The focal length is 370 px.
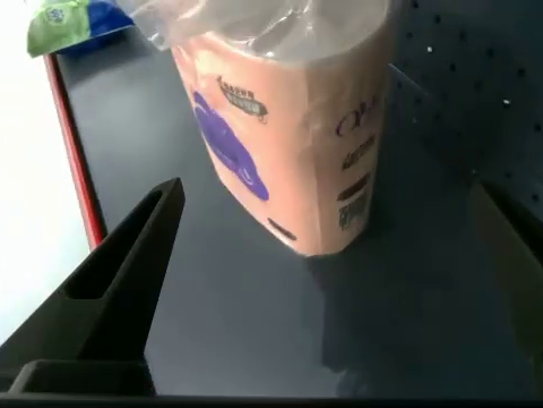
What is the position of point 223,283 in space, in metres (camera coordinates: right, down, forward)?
(-0.037, 0.064, 0.298)

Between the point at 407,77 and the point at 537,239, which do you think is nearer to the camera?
the point at 537,239

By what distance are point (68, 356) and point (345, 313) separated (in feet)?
0.732

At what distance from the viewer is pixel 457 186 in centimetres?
28.8

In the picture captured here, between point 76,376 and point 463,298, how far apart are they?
0.256 meters

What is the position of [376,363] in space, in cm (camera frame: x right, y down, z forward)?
(7.1, 10.7, 24.4)

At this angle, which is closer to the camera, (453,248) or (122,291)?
(122,291)

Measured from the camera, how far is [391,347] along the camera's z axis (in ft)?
0.810

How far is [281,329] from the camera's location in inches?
10.59

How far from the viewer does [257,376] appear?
10.14 inches

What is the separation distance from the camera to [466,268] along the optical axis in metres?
0.262

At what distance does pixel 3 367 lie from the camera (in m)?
0.066

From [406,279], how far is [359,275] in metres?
0.035

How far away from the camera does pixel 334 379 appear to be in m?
0.246

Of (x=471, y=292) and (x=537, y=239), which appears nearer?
(x=537, y=239)

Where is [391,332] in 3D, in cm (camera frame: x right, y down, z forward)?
(8.4, 8.9, 25.1)

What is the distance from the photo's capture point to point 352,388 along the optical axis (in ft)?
0.792

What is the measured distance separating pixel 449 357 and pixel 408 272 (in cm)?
6.2

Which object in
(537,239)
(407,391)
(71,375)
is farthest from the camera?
(407,391)

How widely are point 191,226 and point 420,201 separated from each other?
0.195m

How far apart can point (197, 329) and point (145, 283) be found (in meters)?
0.203

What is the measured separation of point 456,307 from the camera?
250 millimetres

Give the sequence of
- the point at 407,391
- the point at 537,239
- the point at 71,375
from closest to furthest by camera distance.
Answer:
the point at 71,375
the point at 537,239
the point at 407,391
